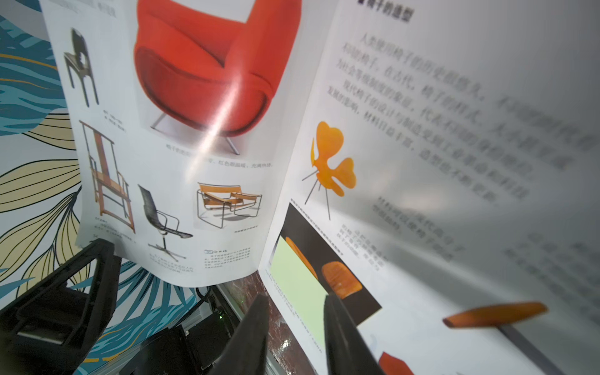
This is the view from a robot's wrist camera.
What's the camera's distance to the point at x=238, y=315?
The camera is 0.349m from the point at x=238, y=315.
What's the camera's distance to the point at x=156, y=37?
The camera is 0.097m from the point at x=156, y=37.
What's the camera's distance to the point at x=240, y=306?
The camera is 0.334m from the point at x=240, y=306.
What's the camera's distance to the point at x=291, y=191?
The camera is 0.145m from the point at x=291, y=191.
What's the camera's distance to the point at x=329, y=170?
The camera is 0.114m from the point at x=329, y=170.
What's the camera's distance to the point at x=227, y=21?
The camera is 0.089m from the point at x=227, y=21.
